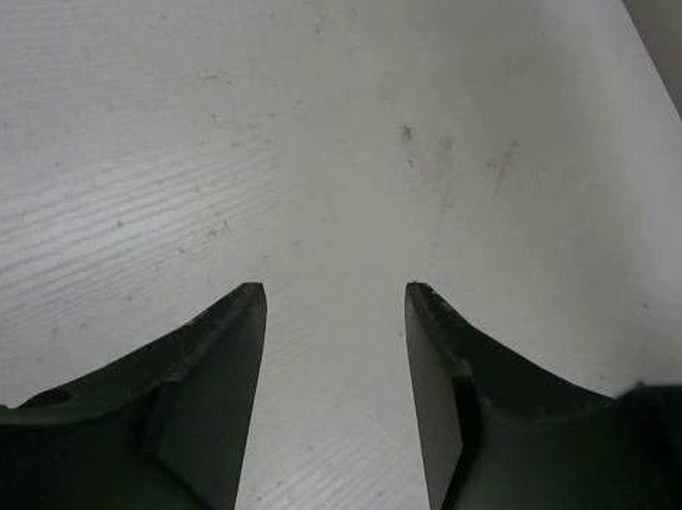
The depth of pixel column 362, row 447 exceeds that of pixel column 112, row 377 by 16.8 centimeters.
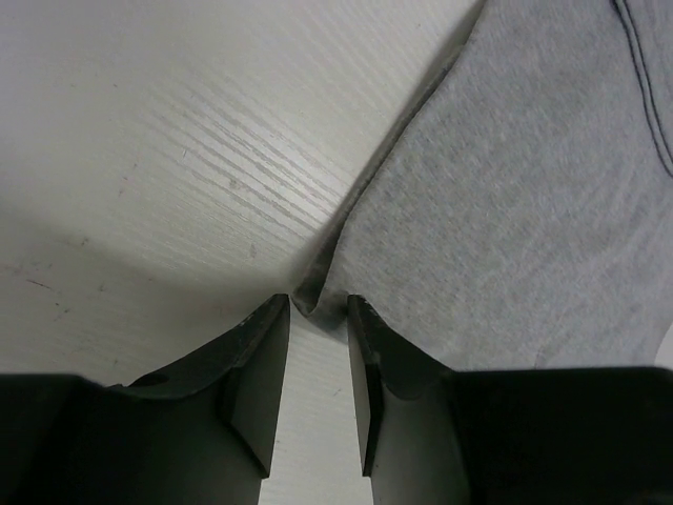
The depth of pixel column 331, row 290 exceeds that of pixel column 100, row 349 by 3.9 centimeters.
